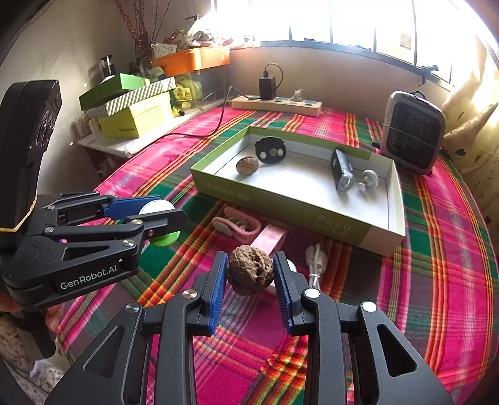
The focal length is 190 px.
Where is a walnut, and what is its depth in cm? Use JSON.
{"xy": [250, 273], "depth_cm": 10.1}
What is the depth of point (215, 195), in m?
0.23
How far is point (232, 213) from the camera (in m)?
0.20
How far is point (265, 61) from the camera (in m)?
0.53
